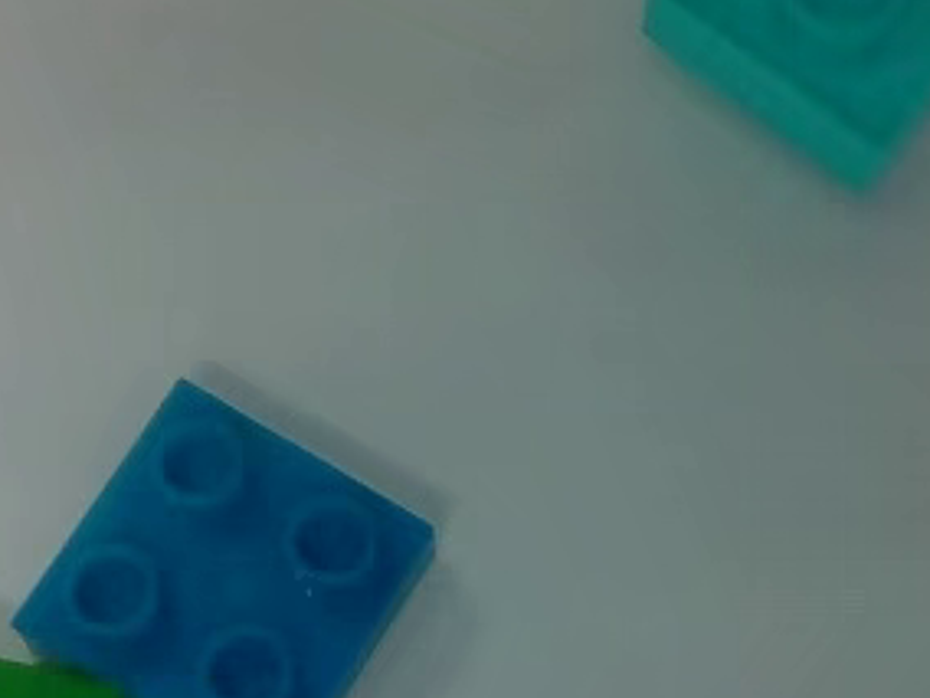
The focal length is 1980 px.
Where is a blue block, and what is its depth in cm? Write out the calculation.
Pixel: (227, 584)
Opposite edges: (95, 504), (361, 666)
Span in pixels = √((361 - 95)² + (666 - 504)²) = 311 px
Real span ≈ 3.1 cm
Distance = focal length × real span / span in pixels = 1980 × 3.1 / 311 = 19.7 cm
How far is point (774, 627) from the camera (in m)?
0.209
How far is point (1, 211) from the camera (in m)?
0.215
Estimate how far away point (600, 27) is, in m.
0.226
